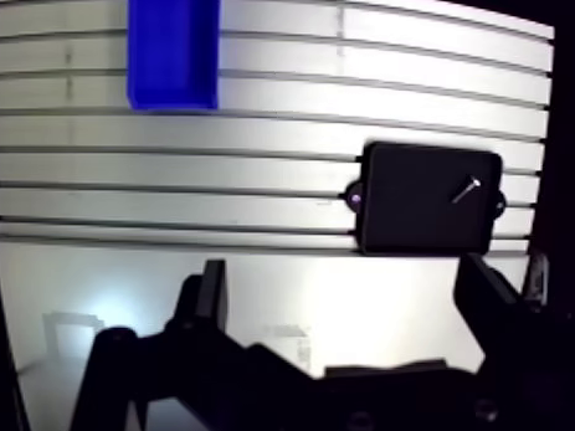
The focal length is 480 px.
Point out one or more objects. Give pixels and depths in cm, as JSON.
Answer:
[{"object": "table", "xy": [231, 137], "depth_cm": 59.2}, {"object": "black tray", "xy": [407, 211], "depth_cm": 63.4}]

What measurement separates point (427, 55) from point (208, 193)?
34.3 centimetres

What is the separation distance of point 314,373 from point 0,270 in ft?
1.600

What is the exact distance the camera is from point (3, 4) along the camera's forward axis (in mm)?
508

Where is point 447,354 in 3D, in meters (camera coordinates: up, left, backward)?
(-0.219, -0.255, -0.703)

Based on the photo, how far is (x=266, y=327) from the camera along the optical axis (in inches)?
25.50

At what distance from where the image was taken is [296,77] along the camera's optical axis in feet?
1.907

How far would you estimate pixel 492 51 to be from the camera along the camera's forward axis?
0.592 metres

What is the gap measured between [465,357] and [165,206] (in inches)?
20.32

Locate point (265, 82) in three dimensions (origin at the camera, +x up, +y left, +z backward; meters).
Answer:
(0.165, 0.027, -0.577)

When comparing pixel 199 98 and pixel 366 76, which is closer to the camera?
pixel 199 98

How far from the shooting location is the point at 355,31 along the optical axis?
0.570 meters

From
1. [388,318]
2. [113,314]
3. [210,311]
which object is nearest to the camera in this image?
[210,311]

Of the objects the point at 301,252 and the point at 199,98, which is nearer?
the point at 199,98

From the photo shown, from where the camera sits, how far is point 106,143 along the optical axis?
576mm

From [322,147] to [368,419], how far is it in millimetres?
540

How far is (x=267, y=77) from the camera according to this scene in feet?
1.895

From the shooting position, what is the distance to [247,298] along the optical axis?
2.107 feet
